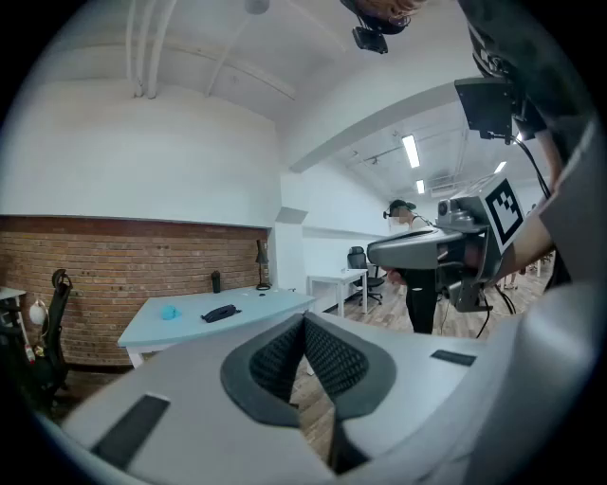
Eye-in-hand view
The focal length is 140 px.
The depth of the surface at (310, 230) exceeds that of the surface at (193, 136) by 1.24 metres.
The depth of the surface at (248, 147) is 1.50 metres.
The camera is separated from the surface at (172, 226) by 1.02 metres.
